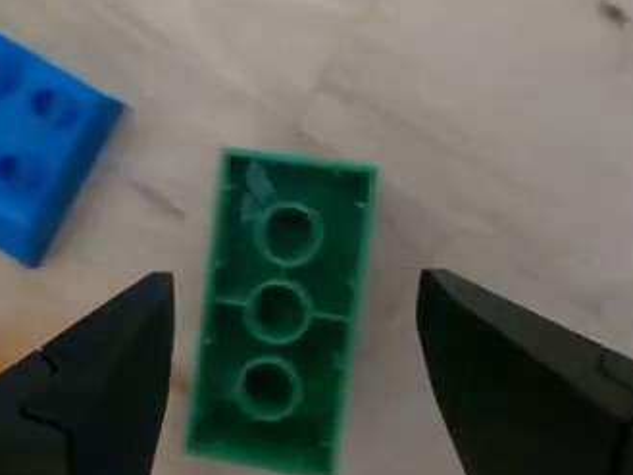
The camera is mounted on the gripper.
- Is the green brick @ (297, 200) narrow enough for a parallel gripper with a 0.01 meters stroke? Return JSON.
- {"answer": false}
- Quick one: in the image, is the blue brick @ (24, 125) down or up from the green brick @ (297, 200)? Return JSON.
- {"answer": "up"}
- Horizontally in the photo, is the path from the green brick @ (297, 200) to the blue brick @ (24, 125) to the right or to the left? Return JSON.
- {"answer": "left"}
